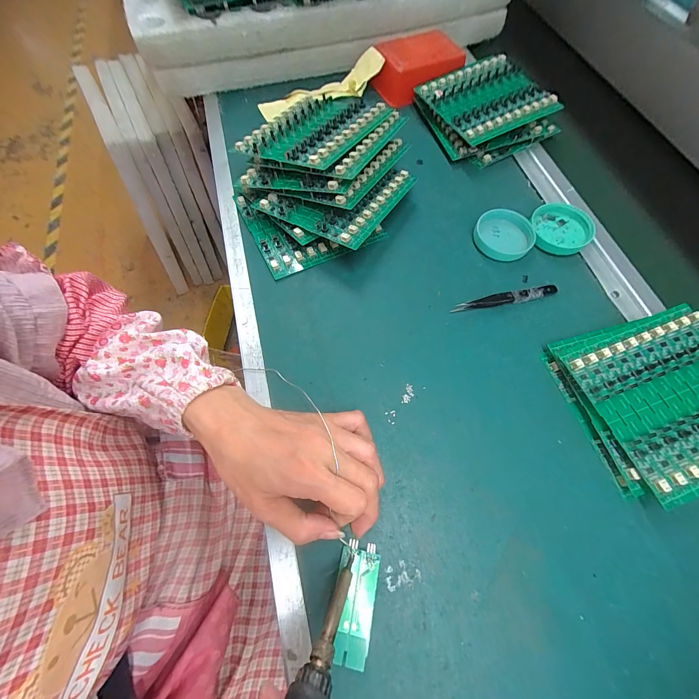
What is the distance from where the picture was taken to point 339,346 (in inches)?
11.96

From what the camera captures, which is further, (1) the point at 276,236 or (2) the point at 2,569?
(1) the point at 276,236

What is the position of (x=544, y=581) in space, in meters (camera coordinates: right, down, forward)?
(0.144, 0.172, 0.228)

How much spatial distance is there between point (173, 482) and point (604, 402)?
418 millimetres

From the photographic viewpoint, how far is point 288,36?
0.437m

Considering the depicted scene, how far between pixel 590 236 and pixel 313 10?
49.7 cm

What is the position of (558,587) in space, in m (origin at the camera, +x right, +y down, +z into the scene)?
(0.154, 0.175, 0.227)

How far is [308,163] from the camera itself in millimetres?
302

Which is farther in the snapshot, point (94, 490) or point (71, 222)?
point (71, 222)

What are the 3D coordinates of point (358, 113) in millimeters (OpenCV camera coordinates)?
(11, -271, 353)

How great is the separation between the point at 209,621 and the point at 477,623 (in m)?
0.271

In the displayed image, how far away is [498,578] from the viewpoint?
0.751ft

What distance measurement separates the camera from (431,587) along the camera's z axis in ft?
0.743

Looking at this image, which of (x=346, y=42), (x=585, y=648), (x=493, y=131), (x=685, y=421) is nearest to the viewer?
(x=585, y=648)

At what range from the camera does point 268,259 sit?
13.23 inches

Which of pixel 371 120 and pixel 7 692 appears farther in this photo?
pixel 371 120

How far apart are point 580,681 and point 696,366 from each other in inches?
10.36

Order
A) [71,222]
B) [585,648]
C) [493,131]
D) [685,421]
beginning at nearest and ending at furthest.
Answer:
[585,648]
[685,421]
[493,131]
[71,222]

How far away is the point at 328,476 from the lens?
0.200 metres

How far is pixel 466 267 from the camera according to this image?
34.3 cm

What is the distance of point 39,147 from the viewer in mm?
1493

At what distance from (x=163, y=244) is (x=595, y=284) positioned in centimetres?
111.6
